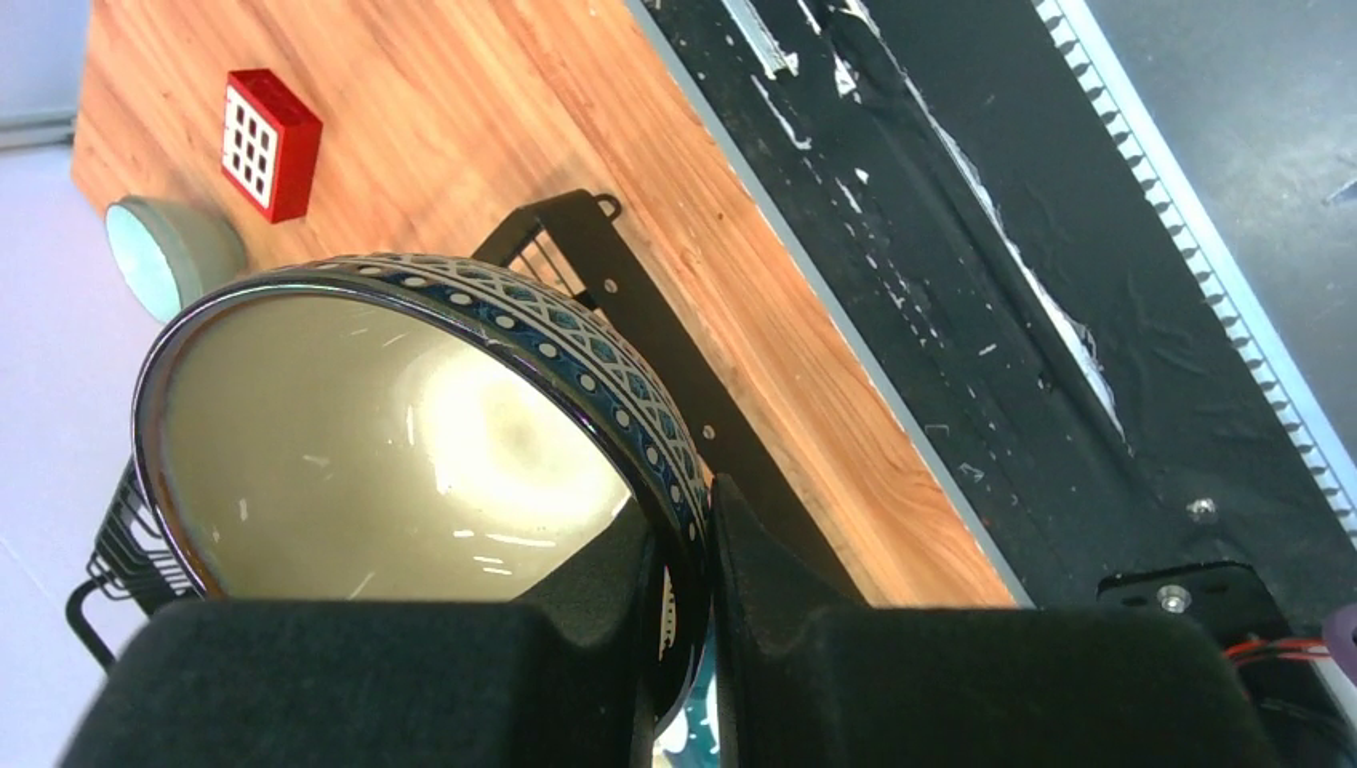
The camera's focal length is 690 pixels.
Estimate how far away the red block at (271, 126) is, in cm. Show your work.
Real size ≈ 10.8 cm
Endpoints: (266, 218), (275, 75)
Size in the image = sqrt((275 - 266)^2 + (218 - 75)^2) = 143 px
Depth = focal length * real size / size in the image = 690 * 10.8 / 143 = 52.1 cm
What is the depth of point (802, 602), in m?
0.08
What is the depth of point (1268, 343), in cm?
27.9
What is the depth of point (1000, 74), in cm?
28.6
